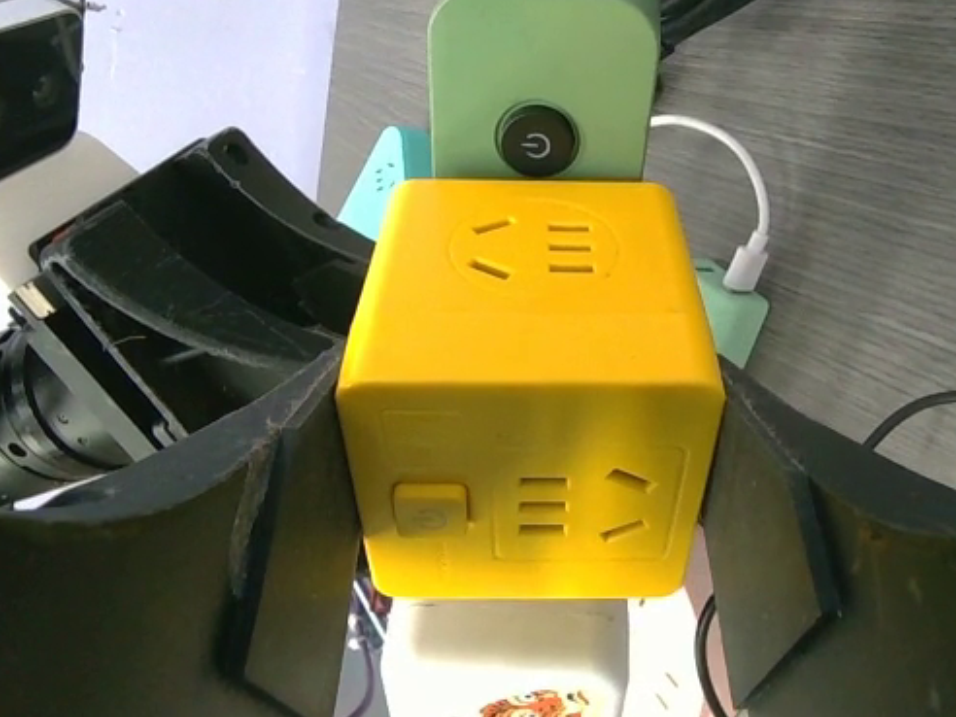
1. need width of the yellow cube
A) 0.109 m
B) 0.078 m
C) 0.056 m
D) 0.040 m
C)
